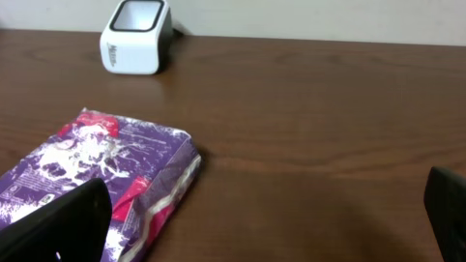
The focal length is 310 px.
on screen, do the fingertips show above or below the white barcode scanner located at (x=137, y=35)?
below

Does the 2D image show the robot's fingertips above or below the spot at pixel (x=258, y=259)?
above

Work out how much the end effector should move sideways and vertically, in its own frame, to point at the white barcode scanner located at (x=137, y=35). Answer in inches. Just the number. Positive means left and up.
[7.2, -2.0]

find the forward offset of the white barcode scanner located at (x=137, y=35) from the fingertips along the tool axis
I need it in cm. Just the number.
37.8

